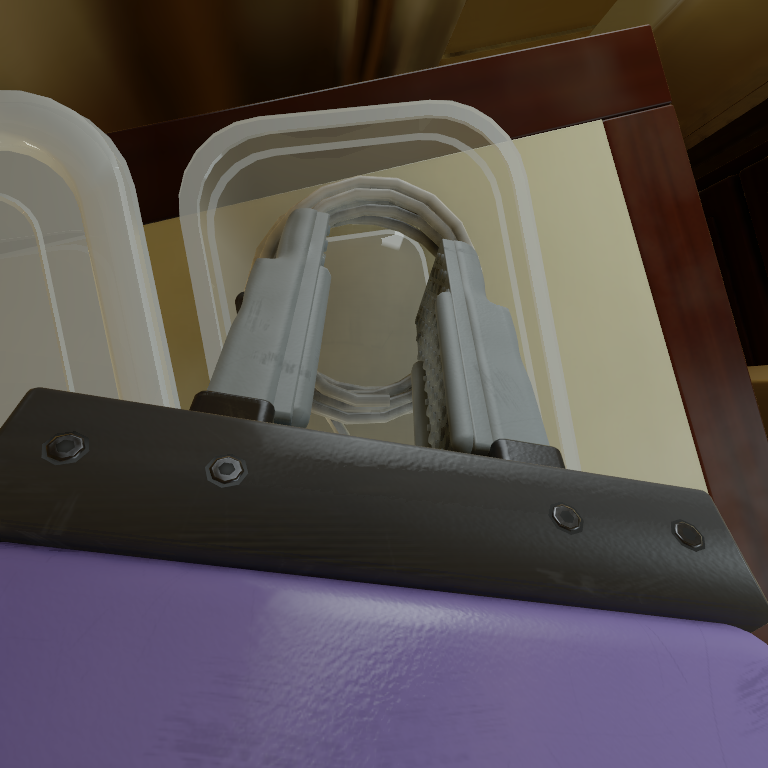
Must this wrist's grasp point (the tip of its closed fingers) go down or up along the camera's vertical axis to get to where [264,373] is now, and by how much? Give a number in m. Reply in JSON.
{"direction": "down", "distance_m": 0.031}

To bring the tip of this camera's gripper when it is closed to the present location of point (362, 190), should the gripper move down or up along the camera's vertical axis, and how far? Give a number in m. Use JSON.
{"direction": "up", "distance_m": 0.022}

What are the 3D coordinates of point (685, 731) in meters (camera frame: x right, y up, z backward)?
(0.029, -0.034, -0.051)

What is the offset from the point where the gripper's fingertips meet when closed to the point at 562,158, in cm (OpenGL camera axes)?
(7.1, 5.3, -4.9)

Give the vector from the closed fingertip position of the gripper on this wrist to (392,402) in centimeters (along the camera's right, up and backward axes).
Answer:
(0.5, -3.8, 0.1)

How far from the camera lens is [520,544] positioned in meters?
0.063

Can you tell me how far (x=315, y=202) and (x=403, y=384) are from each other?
0.188 feet

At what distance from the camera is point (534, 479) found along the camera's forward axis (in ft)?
0.234

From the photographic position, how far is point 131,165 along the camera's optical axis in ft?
0.573

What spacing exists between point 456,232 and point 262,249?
0.056 m

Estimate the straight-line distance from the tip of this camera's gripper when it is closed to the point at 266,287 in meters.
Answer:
0.051

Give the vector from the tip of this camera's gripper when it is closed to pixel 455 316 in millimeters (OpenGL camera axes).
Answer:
(18, -18, 34)

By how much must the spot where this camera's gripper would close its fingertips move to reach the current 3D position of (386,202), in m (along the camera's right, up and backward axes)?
(0.003, 0.020, -0.003)

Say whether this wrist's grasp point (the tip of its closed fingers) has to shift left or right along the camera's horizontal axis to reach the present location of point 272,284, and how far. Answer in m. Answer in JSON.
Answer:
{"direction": "left", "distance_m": 0.021}

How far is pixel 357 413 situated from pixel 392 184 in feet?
0.218

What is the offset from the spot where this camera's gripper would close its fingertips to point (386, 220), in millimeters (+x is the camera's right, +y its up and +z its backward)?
(3, 16, -6)

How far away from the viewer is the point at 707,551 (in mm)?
69

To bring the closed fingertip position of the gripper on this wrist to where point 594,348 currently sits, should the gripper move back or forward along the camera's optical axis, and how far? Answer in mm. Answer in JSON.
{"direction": "forward", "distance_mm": 49}

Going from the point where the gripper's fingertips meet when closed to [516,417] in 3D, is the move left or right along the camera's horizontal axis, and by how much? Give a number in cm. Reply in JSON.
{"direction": "right", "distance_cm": 2.6}

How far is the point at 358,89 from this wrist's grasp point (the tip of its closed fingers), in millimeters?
82
